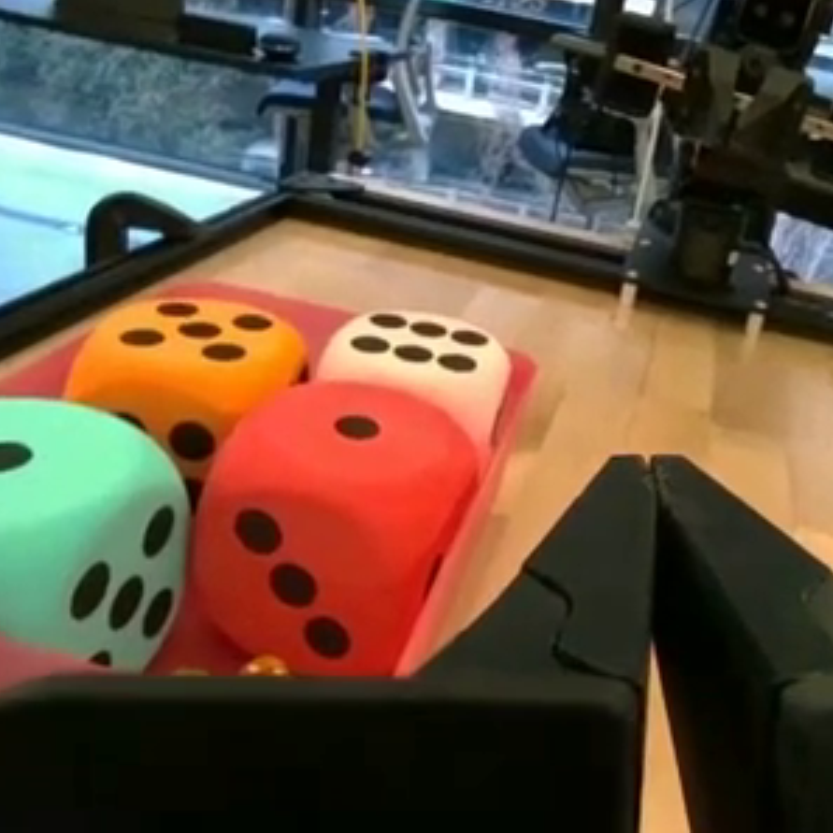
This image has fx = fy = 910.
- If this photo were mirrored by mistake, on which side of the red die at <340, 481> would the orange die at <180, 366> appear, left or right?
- Right
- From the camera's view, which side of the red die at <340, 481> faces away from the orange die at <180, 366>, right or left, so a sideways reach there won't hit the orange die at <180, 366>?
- Right
